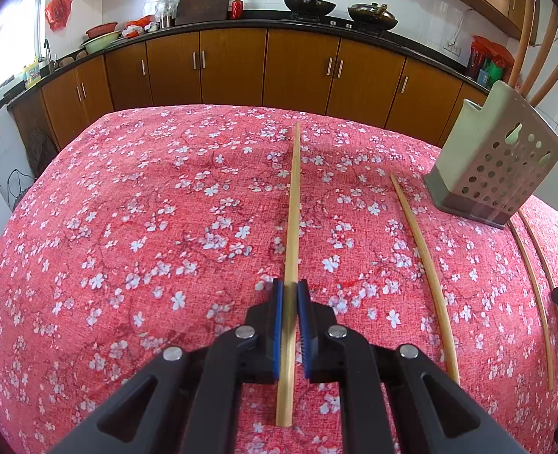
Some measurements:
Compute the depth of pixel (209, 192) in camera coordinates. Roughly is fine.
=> 18 cm
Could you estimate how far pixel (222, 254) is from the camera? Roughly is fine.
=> 14 cm
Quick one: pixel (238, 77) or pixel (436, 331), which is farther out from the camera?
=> pixel (238, 77)
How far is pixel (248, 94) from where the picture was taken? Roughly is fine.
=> 121 cm
